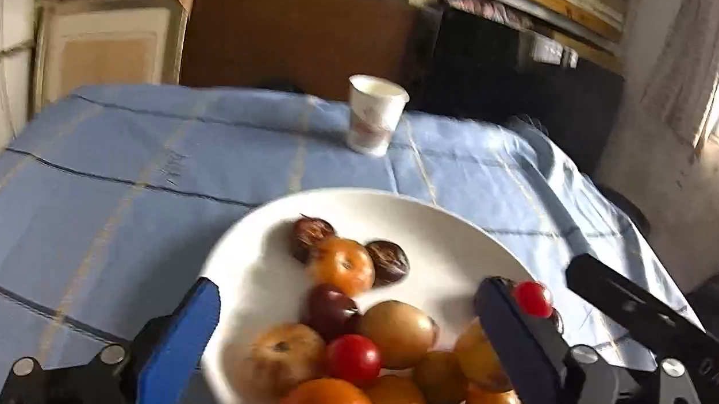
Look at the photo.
<question>Is the paper cup seen at column 375, row 123 small enough across to fit a 100 millimeters opening? Write 1 for yes and 0 for no.</question>
<answer>1</answer>
<question>Looking at this photo, what's the depth of the white bowl seen at column 239, row 258?</question>
<answer>235 millimeters.</answer>
<question>How far from the camera would you say the paper cup seen at column 375, row 123 is?</question>
<answer>429 millimeters.</answer>
